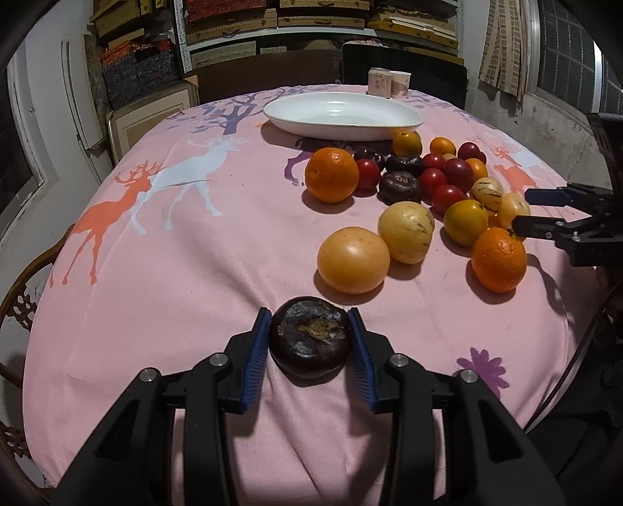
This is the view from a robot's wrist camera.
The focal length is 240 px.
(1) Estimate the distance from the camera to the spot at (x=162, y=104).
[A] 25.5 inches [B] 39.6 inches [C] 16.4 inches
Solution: B
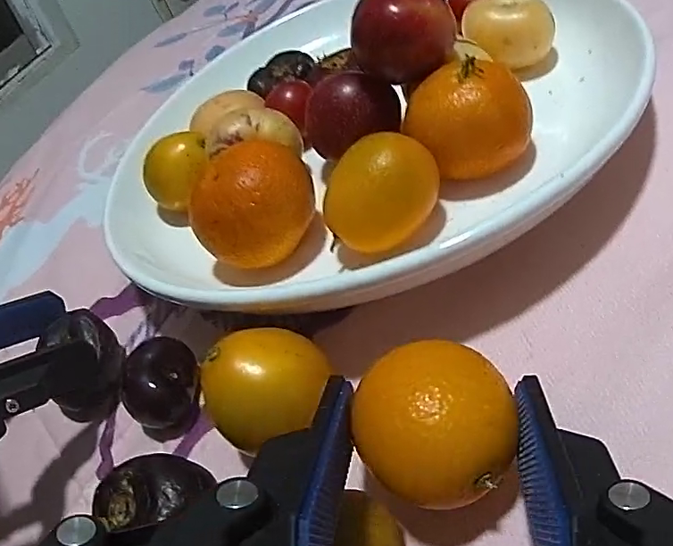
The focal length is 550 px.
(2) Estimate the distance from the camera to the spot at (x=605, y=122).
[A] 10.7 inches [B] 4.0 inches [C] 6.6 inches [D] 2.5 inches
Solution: C
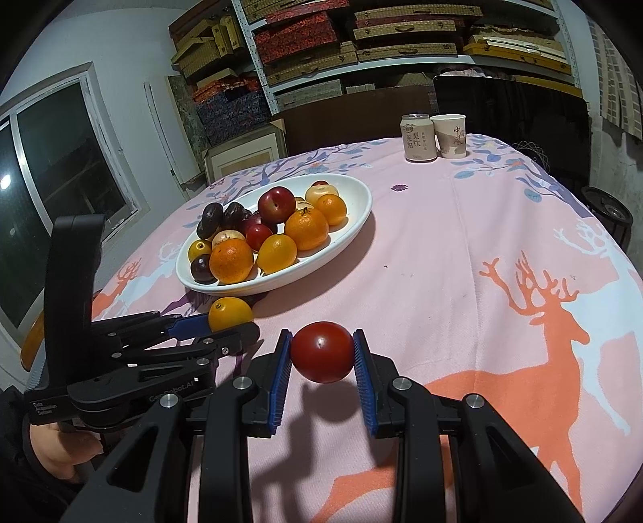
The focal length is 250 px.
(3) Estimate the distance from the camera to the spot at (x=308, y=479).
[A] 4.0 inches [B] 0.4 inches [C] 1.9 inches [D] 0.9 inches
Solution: A
